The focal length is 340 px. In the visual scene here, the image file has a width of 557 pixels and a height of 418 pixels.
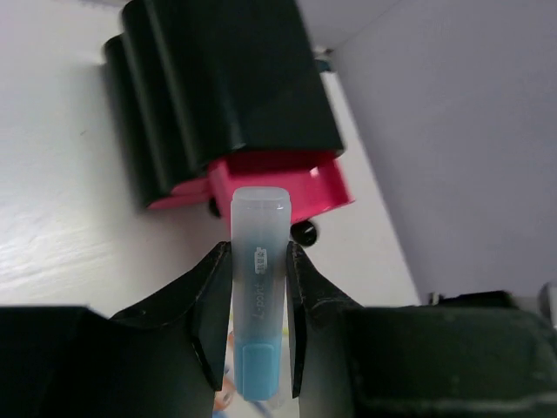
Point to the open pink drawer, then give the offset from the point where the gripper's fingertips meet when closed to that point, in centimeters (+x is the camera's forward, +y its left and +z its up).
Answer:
[312, 190], offset (24.2, -5.1, 4.2)

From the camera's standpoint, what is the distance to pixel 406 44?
732 millimetres

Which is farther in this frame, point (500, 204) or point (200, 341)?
point (500, 204)

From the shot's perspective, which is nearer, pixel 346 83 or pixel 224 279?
pixel 224 279

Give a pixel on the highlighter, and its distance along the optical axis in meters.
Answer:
(260, 286), 0.142 meters

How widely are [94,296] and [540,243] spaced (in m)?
0.75

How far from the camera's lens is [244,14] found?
31.1 centimetres

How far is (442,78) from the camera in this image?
697mm

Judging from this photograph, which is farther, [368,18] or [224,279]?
[368,18]

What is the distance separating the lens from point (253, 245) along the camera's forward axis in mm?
134

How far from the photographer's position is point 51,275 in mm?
320

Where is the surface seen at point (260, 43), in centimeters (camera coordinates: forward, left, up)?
(31.5, 1.0, 15.6)

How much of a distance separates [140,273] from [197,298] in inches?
12.57

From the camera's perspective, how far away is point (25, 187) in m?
0.32

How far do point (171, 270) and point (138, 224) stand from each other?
0.212 ft

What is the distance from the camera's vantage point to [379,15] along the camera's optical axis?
0.75m

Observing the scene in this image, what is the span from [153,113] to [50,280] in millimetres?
185

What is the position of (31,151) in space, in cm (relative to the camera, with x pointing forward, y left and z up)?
(33.5, 23.8, 6.0)

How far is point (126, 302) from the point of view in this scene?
357 mm
